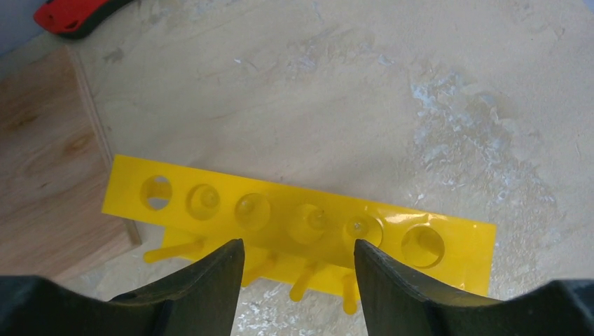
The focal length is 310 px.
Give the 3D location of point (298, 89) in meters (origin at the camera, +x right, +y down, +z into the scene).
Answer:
(-0.003, -0.075, 0.279)

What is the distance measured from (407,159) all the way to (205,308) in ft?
0.693

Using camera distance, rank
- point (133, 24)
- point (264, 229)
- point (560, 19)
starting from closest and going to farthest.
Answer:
1. point (264, 229)
2. point (560, 19)
3. point (133, 24)

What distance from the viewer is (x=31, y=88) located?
1.002 feet

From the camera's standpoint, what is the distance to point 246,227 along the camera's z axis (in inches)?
6.93

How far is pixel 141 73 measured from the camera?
304 millimetres

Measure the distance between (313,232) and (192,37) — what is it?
0.242 m

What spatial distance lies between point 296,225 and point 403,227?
0.058m

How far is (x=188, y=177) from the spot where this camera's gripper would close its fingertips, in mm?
84

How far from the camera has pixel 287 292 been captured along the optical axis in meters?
0.255

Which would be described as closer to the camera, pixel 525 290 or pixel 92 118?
pixel 525 290

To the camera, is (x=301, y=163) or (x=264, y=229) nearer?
(x=264, y=229)

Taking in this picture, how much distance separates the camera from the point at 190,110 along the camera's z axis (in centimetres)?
29.1

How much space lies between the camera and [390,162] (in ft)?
0.846

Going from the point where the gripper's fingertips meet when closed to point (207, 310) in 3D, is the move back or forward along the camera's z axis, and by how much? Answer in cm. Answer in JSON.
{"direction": "back", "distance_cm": 5.7}

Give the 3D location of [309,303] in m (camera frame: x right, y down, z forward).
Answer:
(0.006, 0.109, 0.251)

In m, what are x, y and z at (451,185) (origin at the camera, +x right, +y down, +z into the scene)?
(0.122, 0.011, 0.248)

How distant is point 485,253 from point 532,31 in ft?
0.711

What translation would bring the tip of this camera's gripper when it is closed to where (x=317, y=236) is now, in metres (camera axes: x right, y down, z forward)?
(0.011, 0.000, 0.023)

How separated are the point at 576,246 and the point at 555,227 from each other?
19 mm

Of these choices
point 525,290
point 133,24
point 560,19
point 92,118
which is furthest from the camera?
point 133,24

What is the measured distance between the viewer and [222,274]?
0.105m

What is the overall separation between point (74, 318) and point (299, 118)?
0.244m

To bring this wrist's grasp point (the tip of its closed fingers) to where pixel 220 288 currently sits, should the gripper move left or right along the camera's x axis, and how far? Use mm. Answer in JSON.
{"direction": "left", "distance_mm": 26}

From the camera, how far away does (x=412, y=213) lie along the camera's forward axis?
0.527 ft

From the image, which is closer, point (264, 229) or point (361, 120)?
point (264, 229)

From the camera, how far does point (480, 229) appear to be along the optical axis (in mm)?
155
